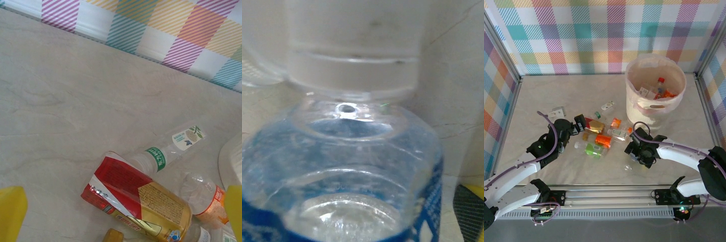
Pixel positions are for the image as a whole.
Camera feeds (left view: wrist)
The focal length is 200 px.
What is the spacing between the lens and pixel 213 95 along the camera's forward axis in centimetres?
56.8

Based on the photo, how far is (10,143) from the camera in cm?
29.6

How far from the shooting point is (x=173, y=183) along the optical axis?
1.073ft

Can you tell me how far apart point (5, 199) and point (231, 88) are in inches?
28.25

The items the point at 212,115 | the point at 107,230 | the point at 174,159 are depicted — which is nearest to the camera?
the point at 107,230

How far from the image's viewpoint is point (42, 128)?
1.073ft

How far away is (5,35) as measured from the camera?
427 millimetres

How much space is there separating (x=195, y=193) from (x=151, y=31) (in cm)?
41.6

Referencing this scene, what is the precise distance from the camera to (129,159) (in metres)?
0.304

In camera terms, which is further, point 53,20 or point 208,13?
point 53,20

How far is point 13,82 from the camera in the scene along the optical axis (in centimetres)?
36.2

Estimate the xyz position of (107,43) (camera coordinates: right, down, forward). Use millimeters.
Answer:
(-39, -216, 553)

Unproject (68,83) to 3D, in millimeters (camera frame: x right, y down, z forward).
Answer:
(-107, -77, 405)

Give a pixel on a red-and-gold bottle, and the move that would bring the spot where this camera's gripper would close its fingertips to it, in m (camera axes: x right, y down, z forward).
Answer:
[134,194], offset (0.014, 0.055, 0.151)

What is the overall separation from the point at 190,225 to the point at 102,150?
174mm

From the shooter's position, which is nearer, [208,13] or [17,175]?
[17,175]

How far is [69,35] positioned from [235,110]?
1.627ft

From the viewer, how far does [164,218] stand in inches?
9.44
